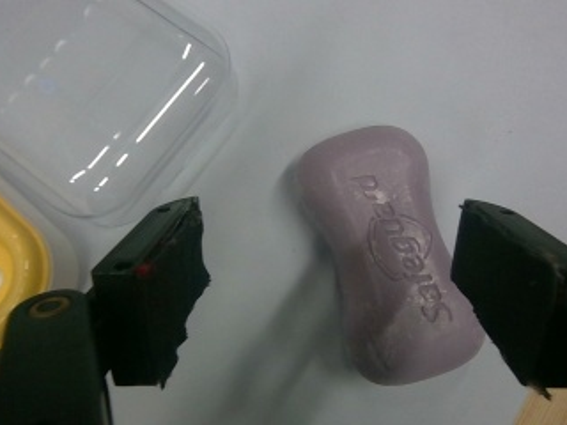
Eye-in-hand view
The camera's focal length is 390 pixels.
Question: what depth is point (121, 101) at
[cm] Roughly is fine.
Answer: roughly 17 centimeters

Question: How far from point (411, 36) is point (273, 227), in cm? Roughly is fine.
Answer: roughly 11 centimeters

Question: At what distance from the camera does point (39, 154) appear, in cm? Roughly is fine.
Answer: roughly 17 centimeters

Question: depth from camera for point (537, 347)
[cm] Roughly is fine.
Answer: roughly 7 centimeters

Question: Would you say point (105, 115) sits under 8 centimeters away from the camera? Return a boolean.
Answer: false

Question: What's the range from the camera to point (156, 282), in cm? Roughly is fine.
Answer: roughly 7 centimeters

